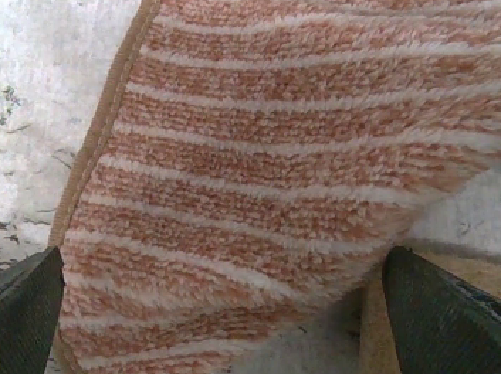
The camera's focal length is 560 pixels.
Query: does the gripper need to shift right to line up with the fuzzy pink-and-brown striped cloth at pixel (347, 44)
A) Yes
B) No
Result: A
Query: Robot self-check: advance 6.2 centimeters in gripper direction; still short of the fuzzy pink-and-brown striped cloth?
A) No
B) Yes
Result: A
